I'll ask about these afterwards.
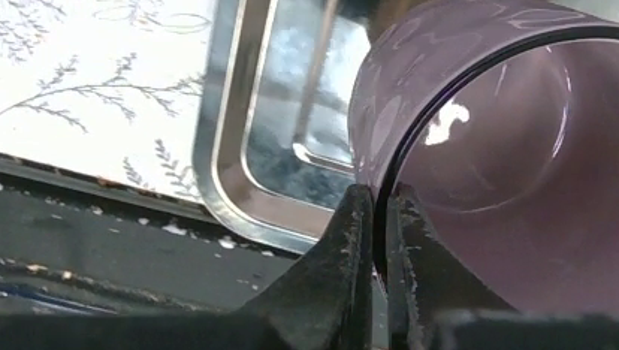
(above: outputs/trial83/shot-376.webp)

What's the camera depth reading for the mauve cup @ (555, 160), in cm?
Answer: 20.7cm.
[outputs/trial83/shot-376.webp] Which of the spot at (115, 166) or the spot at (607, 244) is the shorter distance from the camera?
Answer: The spot at (607, 244).
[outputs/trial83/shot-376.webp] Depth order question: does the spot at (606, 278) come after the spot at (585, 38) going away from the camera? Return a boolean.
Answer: True
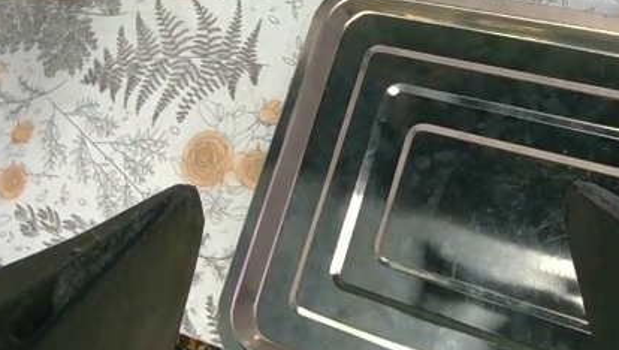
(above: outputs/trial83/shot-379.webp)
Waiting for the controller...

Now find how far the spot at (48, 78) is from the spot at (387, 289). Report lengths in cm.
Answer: 32.8cm.
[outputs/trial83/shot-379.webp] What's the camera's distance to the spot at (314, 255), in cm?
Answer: 41.1cm.
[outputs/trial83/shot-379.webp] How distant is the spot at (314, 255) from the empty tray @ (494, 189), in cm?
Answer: 11.9cm.
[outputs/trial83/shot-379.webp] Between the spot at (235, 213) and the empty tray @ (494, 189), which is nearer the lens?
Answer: The empty tray @ (494, 189).
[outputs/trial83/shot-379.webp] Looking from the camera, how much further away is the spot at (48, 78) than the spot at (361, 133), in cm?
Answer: 12.5cm.
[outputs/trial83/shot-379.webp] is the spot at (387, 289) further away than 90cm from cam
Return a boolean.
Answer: False
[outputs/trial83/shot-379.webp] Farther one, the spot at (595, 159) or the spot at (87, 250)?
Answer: The spot at (595, 159).
